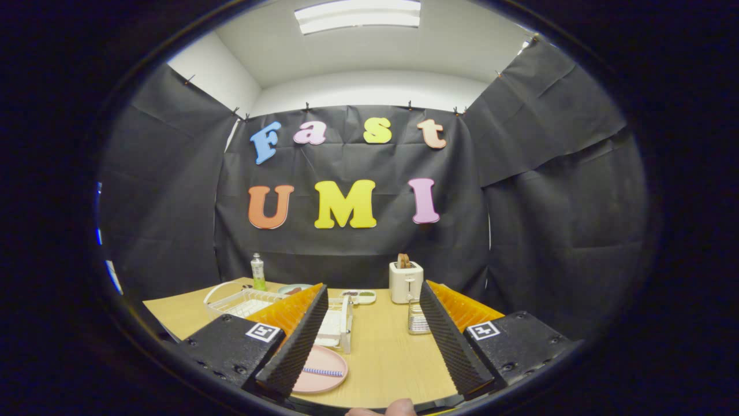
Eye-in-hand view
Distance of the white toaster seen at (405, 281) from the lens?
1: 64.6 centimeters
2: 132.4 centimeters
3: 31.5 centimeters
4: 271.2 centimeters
1

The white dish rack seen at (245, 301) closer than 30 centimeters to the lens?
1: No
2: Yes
1

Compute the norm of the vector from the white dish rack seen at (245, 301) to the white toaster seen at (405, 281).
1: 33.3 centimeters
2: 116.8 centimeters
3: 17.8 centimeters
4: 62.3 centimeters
4

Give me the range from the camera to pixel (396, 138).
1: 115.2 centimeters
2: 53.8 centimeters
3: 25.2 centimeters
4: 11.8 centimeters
1

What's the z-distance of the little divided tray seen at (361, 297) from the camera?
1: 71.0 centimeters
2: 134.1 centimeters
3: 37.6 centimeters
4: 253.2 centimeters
1

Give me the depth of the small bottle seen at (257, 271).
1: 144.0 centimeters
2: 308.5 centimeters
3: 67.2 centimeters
3

